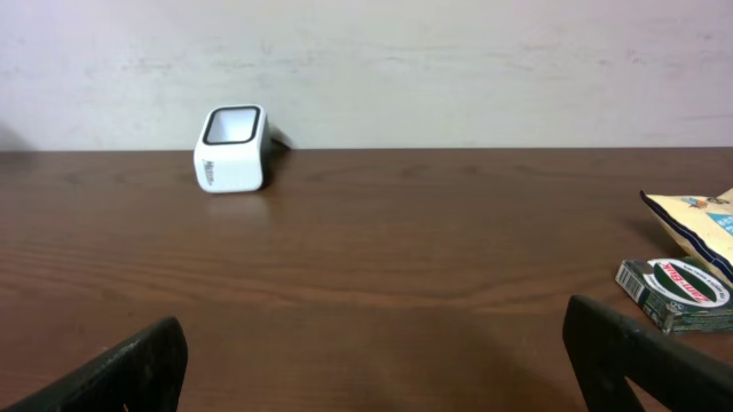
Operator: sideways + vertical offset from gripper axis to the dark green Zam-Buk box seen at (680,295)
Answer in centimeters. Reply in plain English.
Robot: The sideways and vertical offset from the gripper's axis to the dark green Zam-Buk box seen at (680,295) is 24 centimeters to the right and 11 centimeters down.
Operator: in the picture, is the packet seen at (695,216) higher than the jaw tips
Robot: Yes.
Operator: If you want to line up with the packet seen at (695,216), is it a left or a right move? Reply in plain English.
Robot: Measured against the claw, the packet seen at (695,216) lies right.
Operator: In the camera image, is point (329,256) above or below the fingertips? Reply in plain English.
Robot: In the camera image, point (329,256) is above the fingertips.
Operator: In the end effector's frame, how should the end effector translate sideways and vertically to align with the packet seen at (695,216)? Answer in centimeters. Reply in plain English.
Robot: In the end effector's frame, pointing the fingers straight at the packet seen at (695,216) calls for a shift of 30 centimeters to the right and 8 centimeters down.
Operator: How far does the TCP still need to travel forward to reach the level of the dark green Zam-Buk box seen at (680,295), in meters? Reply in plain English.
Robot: The gripper's remaining advance to be level with the dark green Zam-Buk box seen at (680,295) is 0.16 meters.
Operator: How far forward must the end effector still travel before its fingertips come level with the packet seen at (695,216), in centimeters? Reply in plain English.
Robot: In the pointing direction, the distance still to close between the jaws and the packet seen at (695,216) is 23 centimeters.
